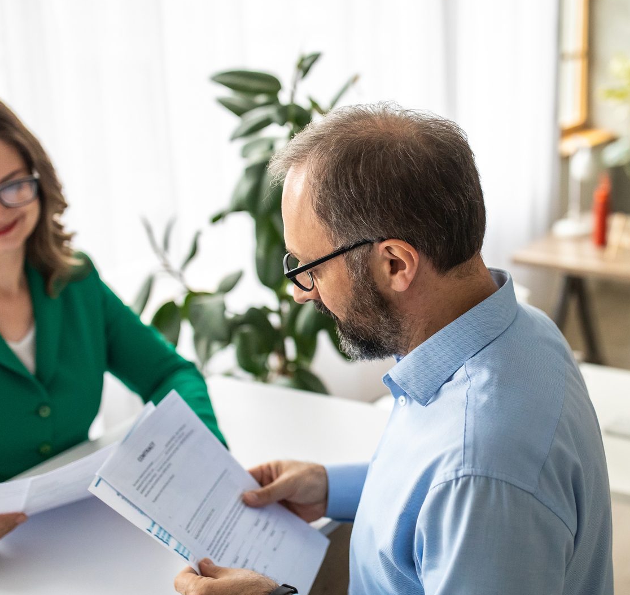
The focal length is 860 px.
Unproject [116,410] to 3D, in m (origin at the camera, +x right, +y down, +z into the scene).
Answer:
(-0.68, 0.38, 2.89)

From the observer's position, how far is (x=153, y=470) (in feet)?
4.36

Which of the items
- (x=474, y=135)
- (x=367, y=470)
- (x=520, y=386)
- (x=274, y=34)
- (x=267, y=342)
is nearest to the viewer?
(x=520, y=386)

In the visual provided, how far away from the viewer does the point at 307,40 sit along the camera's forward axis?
3.55 meters

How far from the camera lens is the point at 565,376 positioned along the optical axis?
3.53 feet

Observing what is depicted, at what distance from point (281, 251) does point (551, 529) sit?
66.9 inches

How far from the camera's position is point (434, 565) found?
0.97 meters

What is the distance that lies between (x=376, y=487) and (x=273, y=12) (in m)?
2.60

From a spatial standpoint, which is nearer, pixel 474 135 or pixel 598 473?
pixel 598 473

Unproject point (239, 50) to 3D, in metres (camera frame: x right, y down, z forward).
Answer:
(-0.28, -0.92, 3.19)

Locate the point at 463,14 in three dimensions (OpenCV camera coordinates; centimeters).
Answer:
(80, -152, 466)

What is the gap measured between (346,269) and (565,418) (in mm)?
322

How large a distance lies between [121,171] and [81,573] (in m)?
1.71

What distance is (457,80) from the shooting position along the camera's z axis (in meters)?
4.75

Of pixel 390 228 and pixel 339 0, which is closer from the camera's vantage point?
pixel 390 228

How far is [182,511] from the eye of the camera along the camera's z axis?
4.32 feet

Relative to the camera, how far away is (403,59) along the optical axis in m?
4.27

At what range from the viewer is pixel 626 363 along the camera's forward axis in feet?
15.6

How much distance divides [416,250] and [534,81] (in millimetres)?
4420

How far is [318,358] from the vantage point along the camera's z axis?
382 cm

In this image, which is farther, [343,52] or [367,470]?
[343,52]

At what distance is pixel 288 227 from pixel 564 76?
17.0ft

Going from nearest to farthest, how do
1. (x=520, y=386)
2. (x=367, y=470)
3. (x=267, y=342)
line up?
(x=520, y=386)
(x=367, y=470)
(x=267, y=342)
